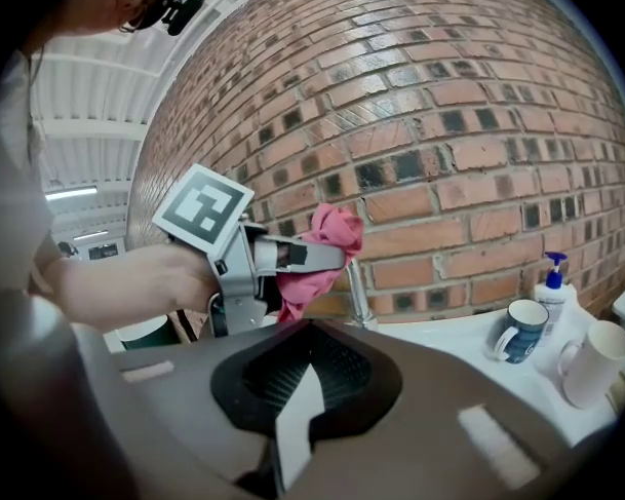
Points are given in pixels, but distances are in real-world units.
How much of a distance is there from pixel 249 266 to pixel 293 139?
0.309 m

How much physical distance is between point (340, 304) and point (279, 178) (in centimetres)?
31.4

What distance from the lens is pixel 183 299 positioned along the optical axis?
0.344 feet

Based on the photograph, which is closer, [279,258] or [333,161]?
[279,258]

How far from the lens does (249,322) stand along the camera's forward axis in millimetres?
126

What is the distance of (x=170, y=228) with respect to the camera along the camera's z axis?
0.296 feet

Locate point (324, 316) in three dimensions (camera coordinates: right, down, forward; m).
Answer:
(0.030, 0.160, 0.356)

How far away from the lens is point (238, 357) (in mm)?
56

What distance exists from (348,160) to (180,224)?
0.902 feet

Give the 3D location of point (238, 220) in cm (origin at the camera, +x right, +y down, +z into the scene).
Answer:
(-5.8, -2.3, 11.4)

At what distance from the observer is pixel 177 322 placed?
1.093 meters

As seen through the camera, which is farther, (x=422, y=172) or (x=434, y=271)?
(x=434, y=271)

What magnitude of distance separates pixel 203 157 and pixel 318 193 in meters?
0.480

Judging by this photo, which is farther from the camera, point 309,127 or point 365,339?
point 309,127

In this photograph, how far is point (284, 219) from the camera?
0.344 meters

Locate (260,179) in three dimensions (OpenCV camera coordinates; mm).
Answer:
(-129, -175, 350)

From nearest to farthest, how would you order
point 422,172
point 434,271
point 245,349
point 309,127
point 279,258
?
point 245,349
point 279,258
point 422,172
point 434,271
point 309,127

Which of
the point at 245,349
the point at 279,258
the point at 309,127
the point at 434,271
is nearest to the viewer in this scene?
the point at 245,349

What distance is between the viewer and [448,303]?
0.231m

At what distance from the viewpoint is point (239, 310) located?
123 mm

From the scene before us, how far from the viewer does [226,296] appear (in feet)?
0.372

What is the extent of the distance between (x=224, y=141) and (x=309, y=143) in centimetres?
30.7

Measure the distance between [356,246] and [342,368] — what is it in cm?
13.5
